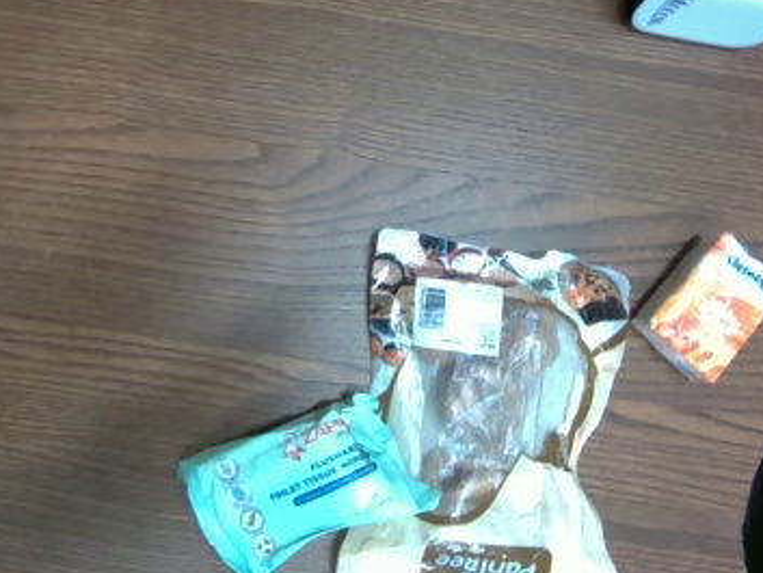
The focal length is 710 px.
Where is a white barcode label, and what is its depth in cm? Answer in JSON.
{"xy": [459, 316], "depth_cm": 39.8}
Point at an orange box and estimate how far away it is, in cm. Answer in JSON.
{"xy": [718, 295], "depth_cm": 40.3}
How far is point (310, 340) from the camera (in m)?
0.414
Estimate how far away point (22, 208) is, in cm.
41.0
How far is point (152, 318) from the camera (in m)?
0.409
